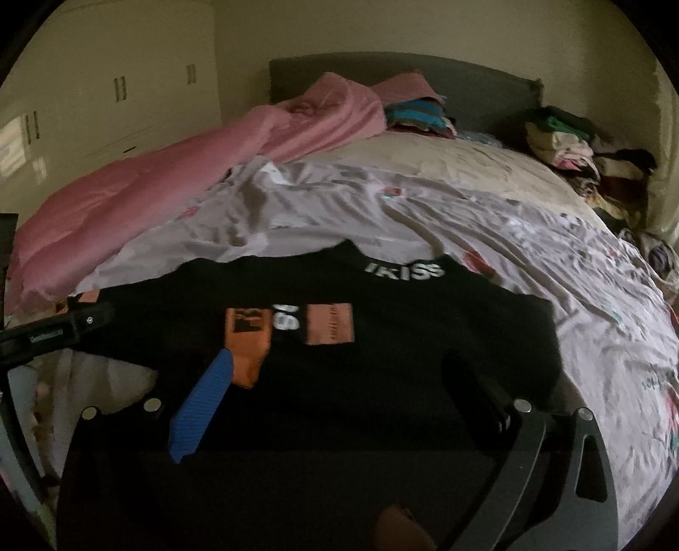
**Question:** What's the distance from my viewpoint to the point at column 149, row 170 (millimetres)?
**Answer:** About 541 mm from the camera.

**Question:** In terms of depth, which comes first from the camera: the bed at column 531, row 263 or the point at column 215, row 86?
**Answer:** The bed at column 531, row 263, by the look of it.

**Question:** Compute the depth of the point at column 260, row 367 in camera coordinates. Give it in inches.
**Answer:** It's roughly 7.8 in from the lens.

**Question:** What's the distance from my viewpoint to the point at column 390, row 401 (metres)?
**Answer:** Depth: 0.176 m.

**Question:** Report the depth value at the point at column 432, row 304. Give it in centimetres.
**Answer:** The camera is 25.2 cm from the point at column 432, row 304.

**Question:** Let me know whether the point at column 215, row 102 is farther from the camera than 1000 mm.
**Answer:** yes

